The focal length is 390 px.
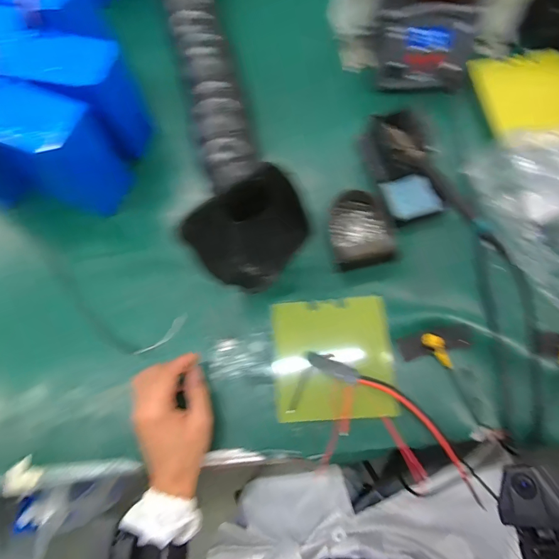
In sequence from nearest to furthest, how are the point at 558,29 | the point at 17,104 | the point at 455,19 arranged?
1. the point at 17,104
2. the point at 455,19
3. the point at 558,29

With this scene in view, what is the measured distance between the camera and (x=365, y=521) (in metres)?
0.534

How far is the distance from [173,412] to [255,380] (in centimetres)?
10.6

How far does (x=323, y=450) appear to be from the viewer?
0.442 m

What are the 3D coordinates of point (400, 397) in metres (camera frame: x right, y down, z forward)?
(0.137, 0.133, 0.446)

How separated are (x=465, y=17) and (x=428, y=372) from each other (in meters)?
0.465

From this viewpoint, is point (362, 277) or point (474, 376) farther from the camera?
point (362, 277)

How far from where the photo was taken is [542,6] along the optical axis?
58.8cm

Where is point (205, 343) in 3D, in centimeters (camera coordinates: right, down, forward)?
(-9.3, 8.0, 49.5)

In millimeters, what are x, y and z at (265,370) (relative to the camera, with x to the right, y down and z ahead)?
(-16, 110, 476)

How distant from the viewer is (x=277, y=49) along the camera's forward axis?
873 millimetres

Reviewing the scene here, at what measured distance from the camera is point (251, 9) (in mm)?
844

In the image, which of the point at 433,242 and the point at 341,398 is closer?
the point at 341,398

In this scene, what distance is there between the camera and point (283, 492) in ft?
1.731

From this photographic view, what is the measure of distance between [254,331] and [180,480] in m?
0.181

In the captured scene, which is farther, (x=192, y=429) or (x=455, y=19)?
(x=455, y=19)

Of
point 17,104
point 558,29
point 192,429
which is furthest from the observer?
point 558,29

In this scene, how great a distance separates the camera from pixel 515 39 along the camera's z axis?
24.83 inches

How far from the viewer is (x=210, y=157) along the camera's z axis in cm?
44.2

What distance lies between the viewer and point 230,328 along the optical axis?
1.631 ft

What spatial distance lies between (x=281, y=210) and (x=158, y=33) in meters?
0.374

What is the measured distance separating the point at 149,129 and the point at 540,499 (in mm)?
631

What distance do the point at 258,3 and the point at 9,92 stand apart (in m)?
0.580
